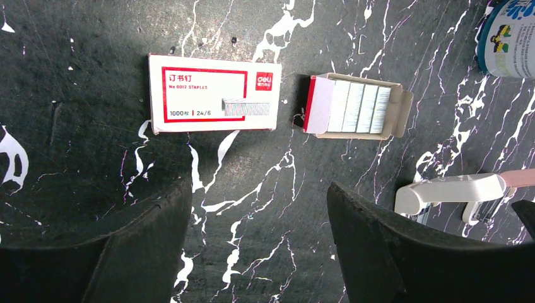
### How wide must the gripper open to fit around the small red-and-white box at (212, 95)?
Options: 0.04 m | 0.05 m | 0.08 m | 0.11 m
0.04 m

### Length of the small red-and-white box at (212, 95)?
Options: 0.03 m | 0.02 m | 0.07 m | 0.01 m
0.07 m

